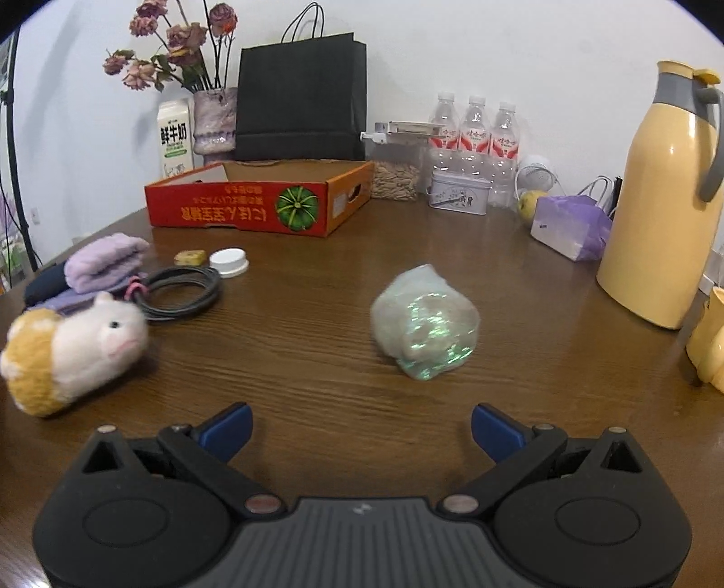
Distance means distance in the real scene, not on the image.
* **range pixel (170, 88) to pixel (397, 150):** 66 centimeters.
* **sensor-to-pixel (185, 85) distance:** 50 centimeters.
* **true distance pixel (492, 388) to pixel (383, 332):** 8 centimeters.
* **depth to pixel (397, 150):** 53 centimeters.
* **depth reading for pixel (492, 388):** 20 centimeters.
